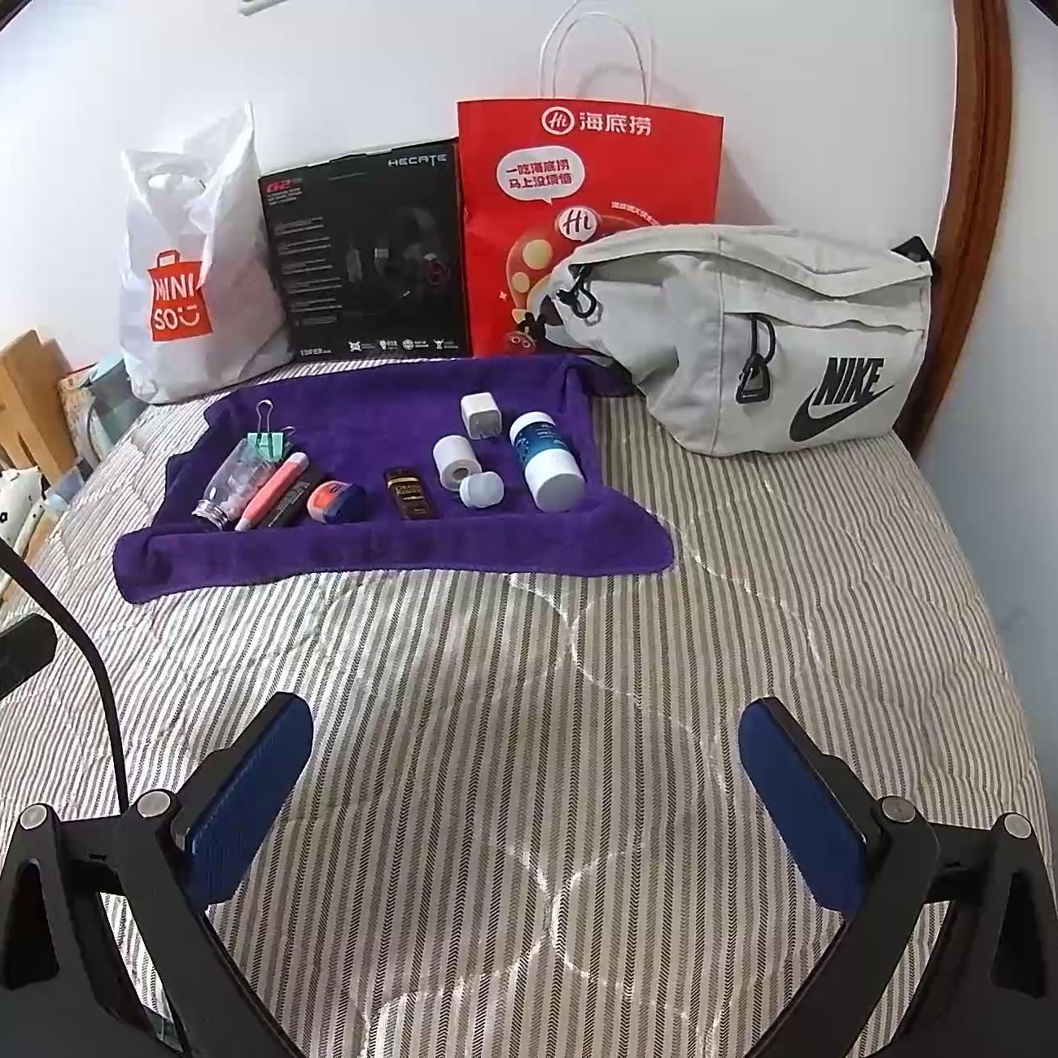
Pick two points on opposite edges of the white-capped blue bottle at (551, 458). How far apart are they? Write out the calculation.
Real size ≈ 3.3 cm
Endpoints: (524, 471), (569, 450)
Size in pixels = √((569 - 524)² + (471 - 450)²) = 50 px
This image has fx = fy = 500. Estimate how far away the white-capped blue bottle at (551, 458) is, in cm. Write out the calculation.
Depth = focal length · real size / size in pixels = 500 · 3.3 / 50 = 33.0 cm
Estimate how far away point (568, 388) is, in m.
0.40
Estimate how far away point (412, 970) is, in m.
0.16
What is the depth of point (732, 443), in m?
0.37
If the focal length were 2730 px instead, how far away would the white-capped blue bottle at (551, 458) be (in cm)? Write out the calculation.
Depth = focal length · real size / size in pixels = 2730 · 3.3 / 50 = 180.2 cm
